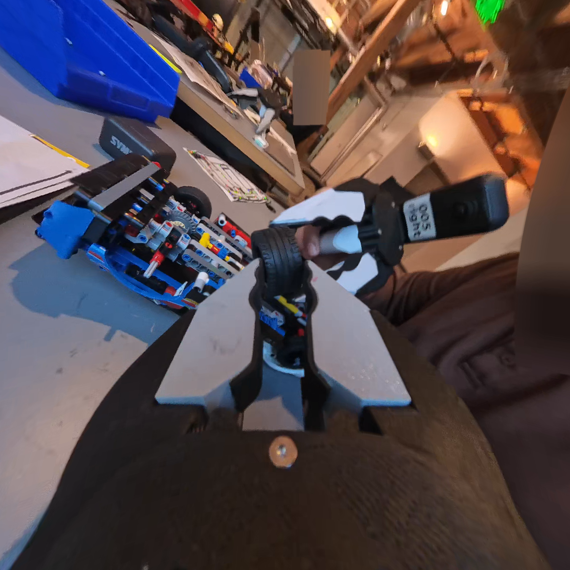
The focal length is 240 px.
Which lies at the greater depth: the blue bin at [92, 58] or the point at [298, 6]?
The point at [298, 6]
Of the point at [469, 9] and the black wheel at [282, 259], which is a longer way from the camera?
The point at [469, 9]
I want the one farther from the camera, the point at [87, 313] or the grey counter at [68, 354].
The point at [87, 313]
depth of the point at [6, 554]
Round it. Write numbers in words.
Four inches
how far away is the half-built car at [148, 240] from the camera in this shot
Round it. Write numbers in words.
Seven inches
